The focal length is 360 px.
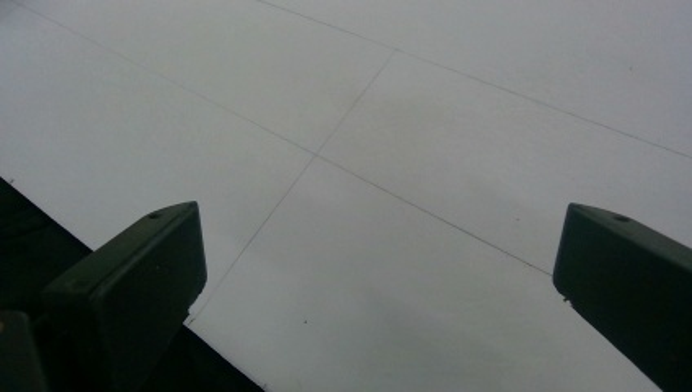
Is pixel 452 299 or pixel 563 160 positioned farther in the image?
pixel 563 160

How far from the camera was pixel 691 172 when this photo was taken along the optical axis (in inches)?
6.92

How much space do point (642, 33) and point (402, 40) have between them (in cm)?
14.6

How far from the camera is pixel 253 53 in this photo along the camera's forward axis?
0.243 metres

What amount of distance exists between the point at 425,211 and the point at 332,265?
0.055m

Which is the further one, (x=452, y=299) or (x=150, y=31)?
(x=150, y=31)

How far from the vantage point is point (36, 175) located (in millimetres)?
219

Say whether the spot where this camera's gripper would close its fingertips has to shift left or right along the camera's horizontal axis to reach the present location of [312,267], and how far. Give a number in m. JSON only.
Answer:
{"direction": "left", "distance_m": 0.025}

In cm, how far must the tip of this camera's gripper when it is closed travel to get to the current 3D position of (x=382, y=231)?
6.9

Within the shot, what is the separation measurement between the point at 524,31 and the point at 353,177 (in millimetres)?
151

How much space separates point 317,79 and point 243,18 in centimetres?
8.6

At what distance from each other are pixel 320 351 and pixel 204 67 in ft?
0.651

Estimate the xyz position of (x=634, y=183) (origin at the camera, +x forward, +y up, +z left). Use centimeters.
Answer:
(17.6, 0.7, -14.5)

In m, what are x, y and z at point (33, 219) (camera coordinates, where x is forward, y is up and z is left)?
(0.206, -0.013, 0.182)

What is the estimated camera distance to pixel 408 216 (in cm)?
18.2

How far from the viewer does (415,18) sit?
0.242 metres

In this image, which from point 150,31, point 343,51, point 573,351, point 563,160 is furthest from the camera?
point 150,31

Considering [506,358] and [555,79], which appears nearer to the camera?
[506,358]

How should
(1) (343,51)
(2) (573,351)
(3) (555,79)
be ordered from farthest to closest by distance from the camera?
(1) (343,51) > (3) (555,79) > (2) (573,351)

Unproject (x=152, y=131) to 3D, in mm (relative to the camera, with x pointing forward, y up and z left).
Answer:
(224, 42, 122)

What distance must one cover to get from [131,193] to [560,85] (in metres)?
0.259

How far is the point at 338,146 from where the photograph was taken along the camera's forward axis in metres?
0.204

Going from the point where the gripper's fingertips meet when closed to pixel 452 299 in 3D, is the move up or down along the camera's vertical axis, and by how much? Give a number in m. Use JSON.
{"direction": "down", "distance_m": 0.039}

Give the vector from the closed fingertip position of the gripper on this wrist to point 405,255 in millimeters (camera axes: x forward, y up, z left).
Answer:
(61, -21, -21)

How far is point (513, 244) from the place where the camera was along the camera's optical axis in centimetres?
17.0

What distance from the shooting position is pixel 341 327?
0.163 meters

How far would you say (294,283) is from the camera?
0.571 ft
